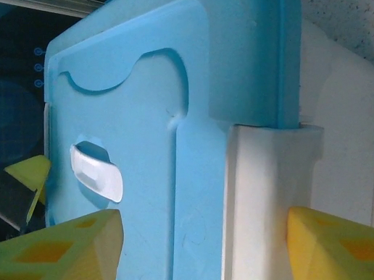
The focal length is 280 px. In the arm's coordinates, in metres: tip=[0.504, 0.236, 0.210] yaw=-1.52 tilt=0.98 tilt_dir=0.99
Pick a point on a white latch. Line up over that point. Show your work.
White latch: at (262, 194)
Where the gripper would land: (234, 214)
Error right in the image ≈ 0.011 m
Error up in the image ≈ 0.008 m
Image right, in the arm's axes = (cos(yaw), sin(yaw)) = (cos(-1.52), sin(-1.52)) = (0.051, -0.999)
Image up, in the arm's axes = (-sin(yaw), cos(yaw)) = (0.999, 0.051)
Move = error right × image right + error up × image up = 0.011 × (0.051, -0.999) + 0.008 × (0.999, 0.051) = (0.009, -0.011) m
Target = tip + move = (0.504, 0.236) + (0.009, -0.011) = (0.513, 0.225) m
Length of the move = √(0.009² + (-0.011)²) = 0.014 m
Lined up to begin with (within 0.02 m)? 0.014 < 0.02, so yes
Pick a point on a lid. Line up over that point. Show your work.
Lid: at (146, 100)
Where the gripper would land: (234, 214)
Error right in the image ≈ -0.064 m
Error up in the image ≈ 0.047 m
Image right, in the arm's axes = (cos(yaw), sin(yaw)) = (cos(-1.52), sin(-1.52)) = (0.051, -0.999)
Image up, in the arm's axes = (-sin(yaw), cos(yaw)) = (0.999, 0.051)
Move = error right × image right + error up × image up = -0.064 × (0.051, -0.999) + 0.047 × (0.999, 0.051) = (0.044, 0.066) m
Target = tip + move = (0.504, 0.236) + (0.044, 0.066) = (0.548, 0.302) m
Length of the move = √(0.044² + 0.066²) = 0.079 m
Lined up to begin with (within 0.02 m)? 0.079 ≥ 0.02, so no
